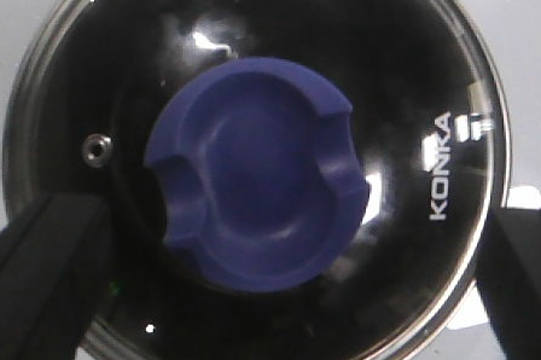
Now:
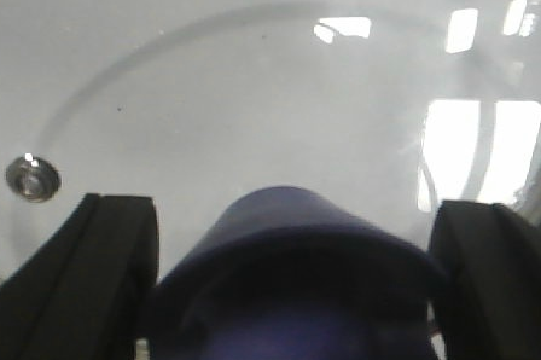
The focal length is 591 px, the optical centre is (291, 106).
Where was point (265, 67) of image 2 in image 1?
out of view
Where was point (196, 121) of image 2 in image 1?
out of view
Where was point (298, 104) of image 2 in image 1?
out of view
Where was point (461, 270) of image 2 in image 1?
on the gripper
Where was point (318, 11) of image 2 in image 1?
out of view
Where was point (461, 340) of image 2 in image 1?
on the gripper
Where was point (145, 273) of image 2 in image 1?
on the gripper
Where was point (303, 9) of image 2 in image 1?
out of view
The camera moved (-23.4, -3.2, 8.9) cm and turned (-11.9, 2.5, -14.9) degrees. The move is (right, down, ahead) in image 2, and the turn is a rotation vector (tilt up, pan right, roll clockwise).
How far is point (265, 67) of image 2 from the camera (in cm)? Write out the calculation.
In image 1: out of view, so can't triangulate
Estimated depth ≈ 18.8 cm
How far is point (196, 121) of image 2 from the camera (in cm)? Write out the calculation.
In image 1: out of view, so can't triangulate
Estimated depth ≈ 19.0 cm
